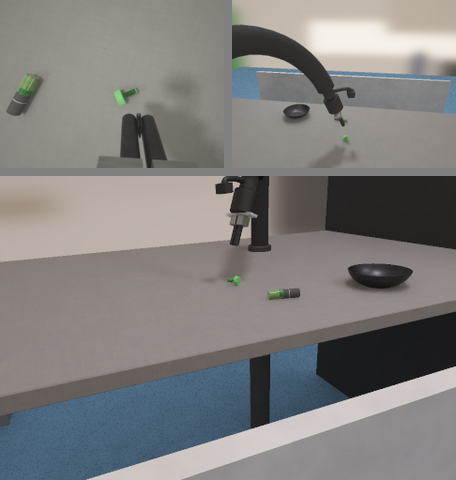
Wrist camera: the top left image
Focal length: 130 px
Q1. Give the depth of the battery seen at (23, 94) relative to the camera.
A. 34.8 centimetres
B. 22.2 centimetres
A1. B

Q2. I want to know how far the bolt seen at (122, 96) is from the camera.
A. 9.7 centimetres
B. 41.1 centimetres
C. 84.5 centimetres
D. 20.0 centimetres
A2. D

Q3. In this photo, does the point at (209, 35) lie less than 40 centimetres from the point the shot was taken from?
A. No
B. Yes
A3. B

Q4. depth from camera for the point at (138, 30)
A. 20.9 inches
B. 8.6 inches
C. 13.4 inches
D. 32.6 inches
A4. B

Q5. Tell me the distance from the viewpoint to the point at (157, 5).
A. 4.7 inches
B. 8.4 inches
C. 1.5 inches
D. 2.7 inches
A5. B

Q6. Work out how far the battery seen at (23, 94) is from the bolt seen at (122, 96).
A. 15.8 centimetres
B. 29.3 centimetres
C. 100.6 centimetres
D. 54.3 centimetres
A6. A

